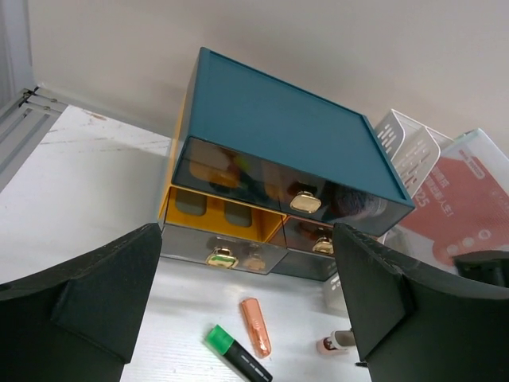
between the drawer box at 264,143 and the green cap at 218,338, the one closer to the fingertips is the drawer box.
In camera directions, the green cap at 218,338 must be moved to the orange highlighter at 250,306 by 4.2 cm to the right, 2.4 cm up and 5.5 cm forward.
